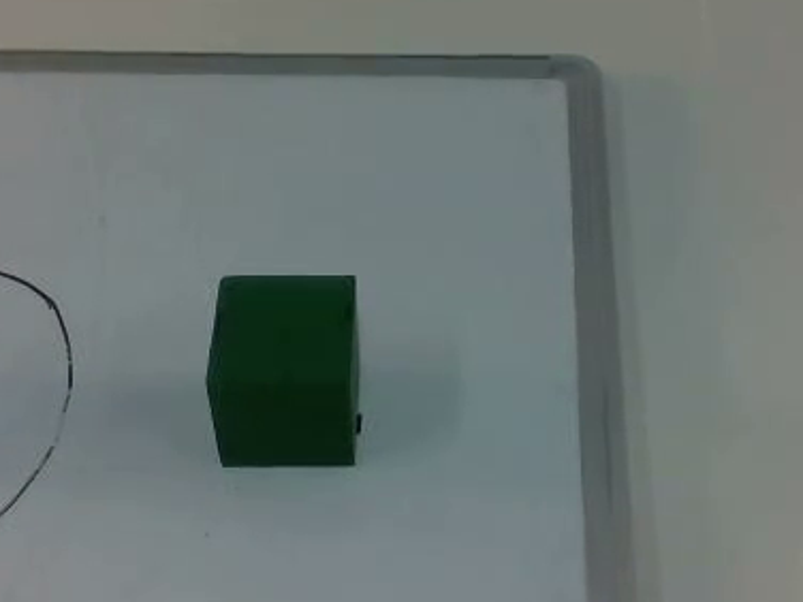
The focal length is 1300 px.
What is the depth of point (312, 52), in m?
0.649
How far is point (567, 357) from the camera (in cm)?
50.5
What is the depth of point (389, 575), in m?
0.442
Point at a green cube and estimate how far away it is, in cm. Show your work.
Pixel: (285, 338)
Edge pixels: (282, 276), (282, 464)
Size in pixels = 464 − 276 = 188 px
Physical size ≈ 6.8 cm
Distance from the camera = focal length × physical size ÷ size in pixels = 1300 × 6.8 ÷ 188 = 47.0 cm
